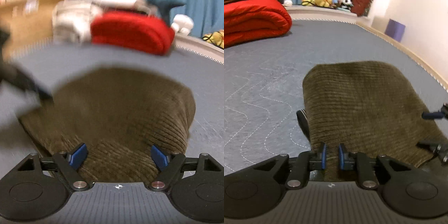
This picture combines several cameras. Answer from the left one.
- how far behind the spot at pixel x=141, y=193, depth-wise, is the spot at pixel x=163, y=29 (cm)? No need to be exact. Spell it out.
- seventy-one centimetres
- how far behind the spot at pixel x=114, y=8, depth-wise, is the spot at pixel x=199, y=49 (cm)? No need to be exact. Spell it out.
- seventeen centimetres
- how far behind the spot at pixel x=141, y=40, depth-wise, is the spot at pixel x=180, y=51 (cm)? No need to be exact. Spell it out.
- twenty-one centimetres
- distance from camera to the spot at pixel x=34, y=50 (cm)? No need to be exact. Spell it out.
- one hundred nine centimetres
